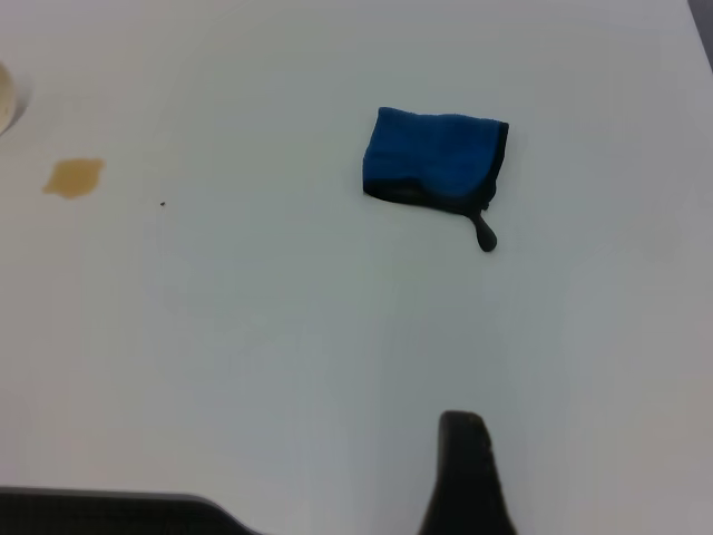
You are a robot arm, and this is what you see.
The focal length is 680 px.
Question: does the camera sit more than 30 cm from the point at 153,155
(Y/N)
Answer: Y

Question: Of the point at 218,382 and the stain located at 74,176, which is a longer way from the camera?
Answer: the stain located at 74,176

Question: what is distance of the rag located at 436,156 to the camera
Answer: 59.9 cm

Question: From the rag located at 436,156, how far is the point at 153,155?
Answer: 25.5 cm

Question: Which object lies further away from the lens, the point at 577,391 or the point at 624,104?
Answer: the point at 624,104

